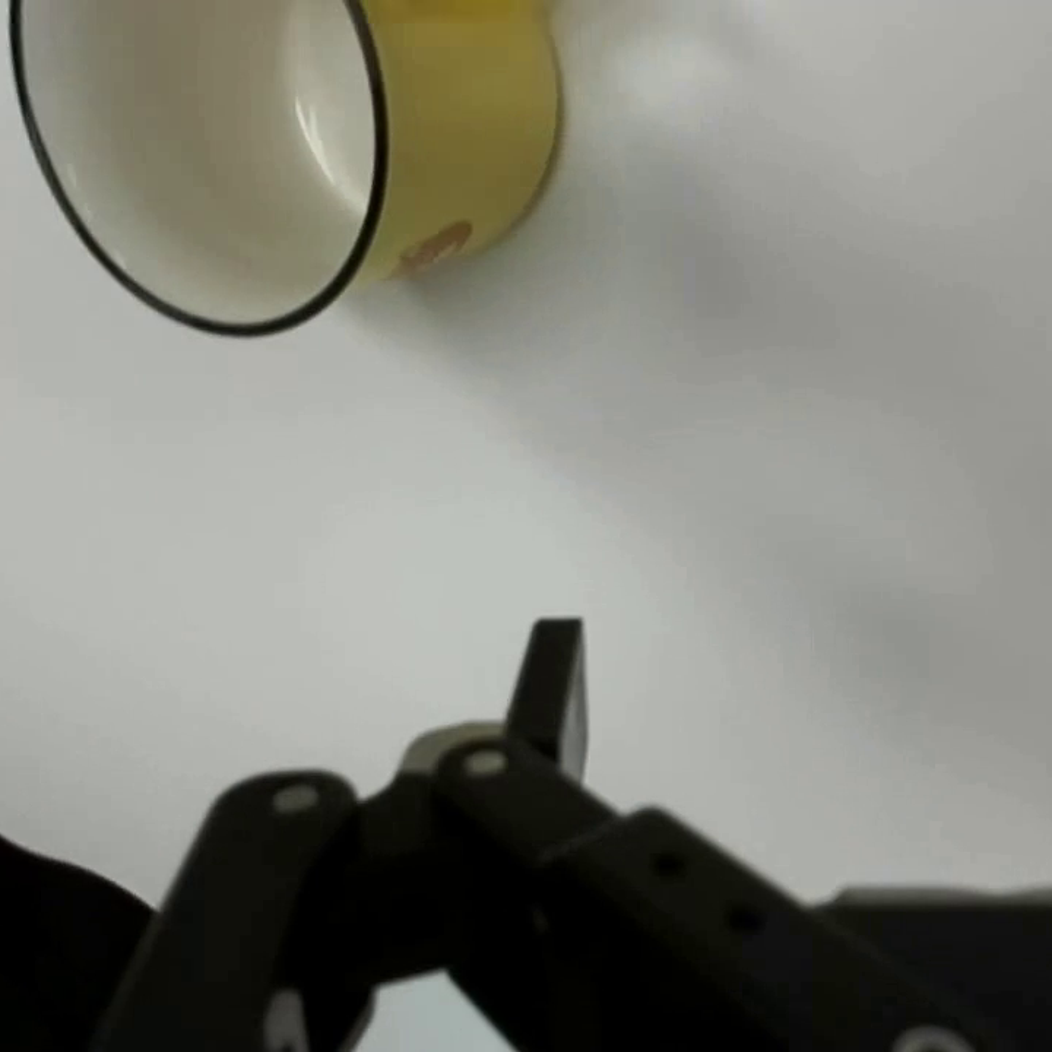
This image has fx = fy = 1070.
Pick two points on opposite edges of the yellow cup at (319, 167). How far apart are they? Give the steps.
Actual span ~ 11.0 cm
Edges: (41, 167), (547, 167)
Span in pixels = 547 - 41 = 506 px
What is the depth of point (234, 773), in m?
0.436
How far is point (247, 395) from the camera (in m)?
0.357
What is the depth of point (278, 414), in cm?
35.5
